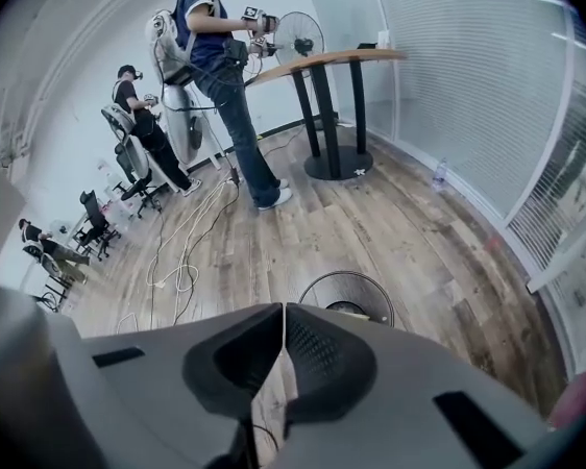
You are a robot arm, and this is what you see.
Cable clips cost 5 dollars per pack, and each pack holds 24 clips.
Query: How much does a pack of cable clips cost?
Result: A pack of cable clips costs 5 dollars.
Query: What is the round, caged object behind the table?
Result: An electric fan
Query: How far from the bin at (314, 285) is point (241, 132), in m?
Result: 0.80 meters.
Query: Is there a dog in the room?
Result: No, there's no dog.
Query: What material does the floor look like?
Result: Wood
Query: Checking: how far is point (417, 133) from my camera right now, in m?
Result: 0.86 meters.
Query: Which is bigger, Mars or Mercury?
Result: Mars is bigger.
